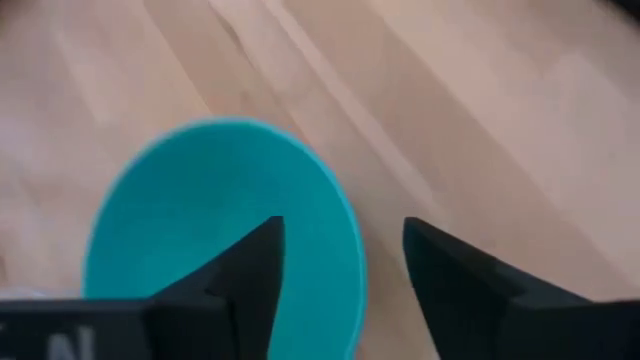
[request] How far from the camera would you say the spot at <606, 94> is, in centimetres? Leave out the unit.
[reply] 17.6
[request] Which is at a greater distance from the camera, the spot at <120, 132> or the spot at <596, 32>?
[reply] spot at <120, 132>
[request] Distance between the spot at <120, 132> and the spot at <513, 196> please
Use centimetres. Leave out the unit.
[reply] 30.3
[request] Which one is deeper in the image, the spot at <513, 196> or the spot at <51, 67>?
[reply] spot at <51, 67>
[request] Give the 3D distance separating the spot at <596, 32> and the spot at <625, 105>. Use centimetres. Leave out the unit.
[reply] 4.5
[request] Give me the direct distance from the spot at <606, 94> to the spot at <574, 166>. Use centimetres. Leave out the unit.
[reply] 4.4
